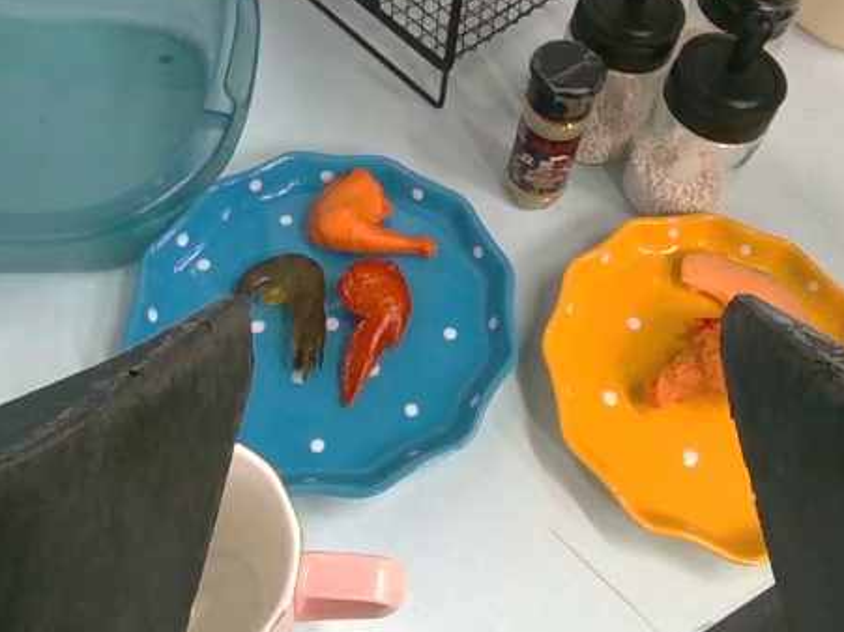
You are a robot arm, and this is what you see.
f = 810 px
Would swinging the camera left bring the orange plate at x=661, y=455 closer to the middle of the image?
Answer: no
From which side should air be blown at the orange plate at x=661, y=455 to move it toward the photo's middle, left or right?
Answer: right
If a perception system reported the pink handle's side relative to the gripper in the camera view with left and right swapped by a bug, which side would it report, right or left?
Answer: right
